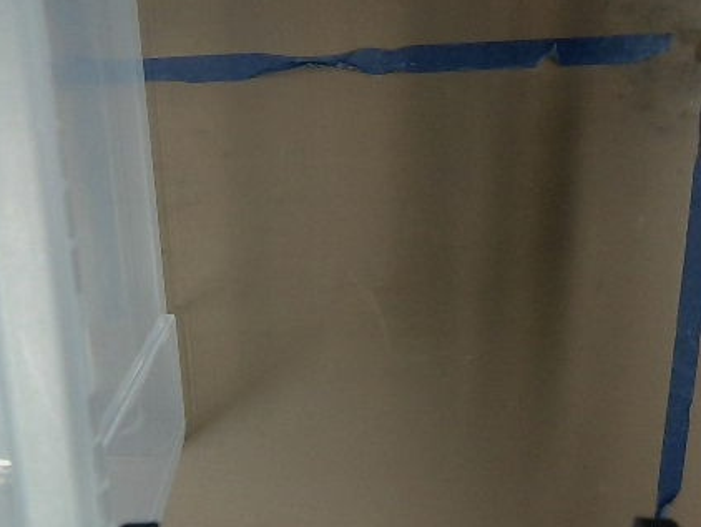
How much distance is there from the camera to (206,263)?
318 mm

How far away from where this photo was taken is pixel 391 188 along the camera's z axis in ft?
0.992

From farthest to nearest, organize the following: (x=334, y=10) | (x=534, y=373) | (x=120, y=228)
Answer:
(x=534, y=373), (x=120, y=228), (x=334, y=10)

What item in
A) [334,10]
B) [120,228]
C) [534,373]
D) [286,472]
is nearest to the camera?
[334,10]

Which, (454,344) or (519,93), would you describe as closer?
(519,93)

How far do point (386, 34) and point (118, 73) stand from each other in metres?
0.102

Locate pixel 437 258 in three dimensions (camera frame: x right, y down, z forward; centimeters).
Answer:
(3.5, -0.2, 31.1)

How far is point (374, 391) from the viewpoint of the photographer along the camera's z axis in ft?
1.094

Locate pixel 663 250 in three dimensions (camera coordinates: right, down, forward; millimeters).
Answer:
(123, -5, 304)

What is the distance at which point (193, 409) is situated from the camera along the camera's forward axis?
34.2 cm

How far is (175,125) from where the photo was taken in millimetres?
299

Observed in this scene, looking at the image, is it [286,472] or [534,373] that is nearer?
[534,373]

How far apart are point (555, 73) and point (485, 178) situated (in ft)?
0.151

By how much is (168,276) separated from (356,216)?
83mm

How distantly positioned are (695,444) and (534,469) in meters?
0.069

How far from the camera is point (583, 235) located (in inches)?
11.97

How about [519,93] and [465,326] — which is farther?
[465,326]

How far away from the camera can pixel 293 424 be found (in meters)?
0.342

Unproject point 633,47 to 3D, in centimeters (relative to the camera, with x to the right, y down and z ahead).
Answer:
(10.3, -7.8, 27.9)

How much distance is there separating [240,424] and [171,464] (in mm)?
37

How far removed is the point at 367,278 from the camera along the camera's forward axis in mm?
316

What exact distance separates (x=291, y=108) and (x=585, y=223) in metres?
0.123

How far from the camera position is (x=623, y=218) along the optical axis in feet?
0.987
